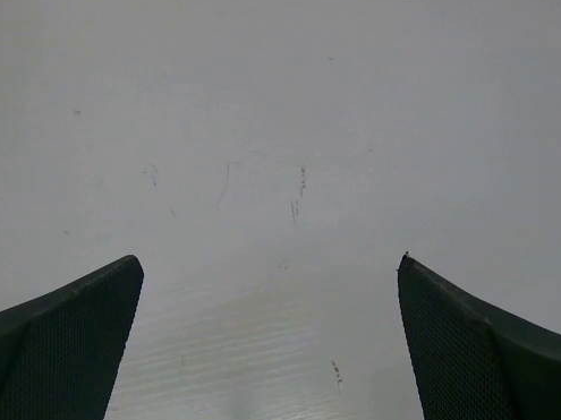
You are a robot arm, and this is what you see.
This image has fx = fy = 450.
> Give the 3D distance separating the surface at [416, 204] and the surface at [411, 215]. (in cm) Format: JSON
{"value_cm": 0.9}
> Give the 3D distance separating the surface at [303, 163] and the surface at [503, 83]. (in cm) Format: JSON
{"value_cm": 16.8}
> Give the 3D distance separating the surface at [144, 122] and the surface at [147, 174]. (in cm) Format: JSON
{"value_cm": 5.2}
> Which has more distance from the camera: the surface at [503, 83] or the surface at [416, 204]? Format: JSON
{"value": "surface at [503, 83]"}
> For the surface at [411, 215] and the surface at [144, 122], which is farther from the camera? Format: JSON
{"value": "surface at [144, 122]"}
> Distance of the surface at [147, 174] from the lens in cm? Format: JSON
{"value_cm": 31.4}
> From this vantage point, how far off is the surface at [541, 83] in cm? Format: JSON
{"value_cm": 33.0}
